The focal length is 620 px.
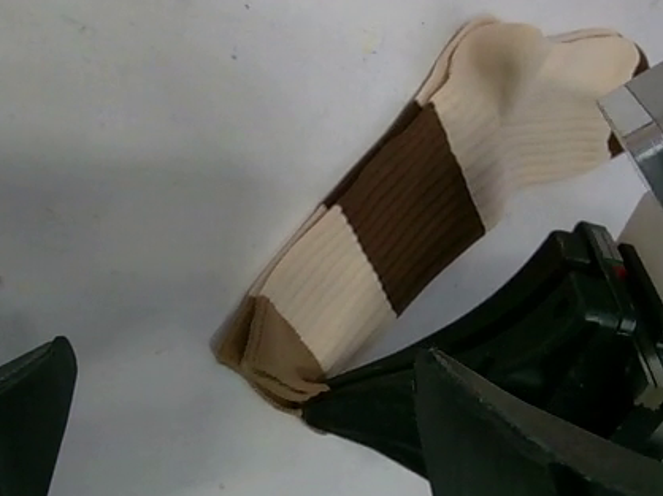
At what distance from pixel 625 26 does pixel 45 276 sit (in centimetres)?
36.9

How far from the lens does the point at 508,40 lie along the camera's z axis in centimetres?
31.7

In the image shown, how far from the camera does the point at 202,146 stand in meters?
0.211

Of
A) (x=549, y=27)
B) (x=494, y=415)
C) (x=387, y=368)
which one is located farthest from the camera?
(x=549, y=27)

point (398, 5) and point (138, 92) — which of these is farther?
point (398, 5)

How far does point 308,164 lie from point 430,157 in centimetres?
6.7

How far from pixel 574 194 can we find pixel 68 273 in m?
0.316

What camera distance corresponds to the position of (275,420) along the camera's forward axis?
26.0cm

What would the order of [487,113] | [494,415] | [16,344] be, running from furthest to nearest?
[487,113], [16,344], [494,415]

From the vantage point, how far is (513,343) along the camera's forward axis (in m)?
0.214

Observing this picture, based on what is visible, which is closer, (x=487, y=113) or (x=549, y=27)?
(x=487, y=113)

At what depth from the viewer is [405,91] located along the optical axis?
0.904ft

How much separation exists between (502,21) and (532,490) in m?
0.273

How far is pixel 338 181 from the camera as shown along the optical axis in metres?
0.258

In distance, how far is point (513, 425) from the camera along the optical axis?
97mm

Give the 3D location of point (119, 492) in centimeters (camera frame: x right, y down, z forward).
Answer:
(-7.6, 8.8, 21.2)

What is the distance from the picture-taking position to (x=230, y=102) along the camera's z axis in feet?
0.707

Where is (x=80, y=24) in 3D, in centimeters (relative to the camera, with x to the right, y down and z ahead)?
(-7.2, -6.4, 17.5)

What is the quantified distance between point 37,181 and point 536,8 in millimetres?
264

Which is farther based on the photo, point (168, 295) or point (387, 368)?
point (387, 368)

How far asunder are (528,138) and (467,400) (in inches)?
10.40

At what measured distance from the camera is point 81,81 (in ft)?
0.585

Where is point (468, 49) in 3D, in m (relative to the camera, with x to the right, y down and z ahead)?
(0.062, -0.091, 0.299)
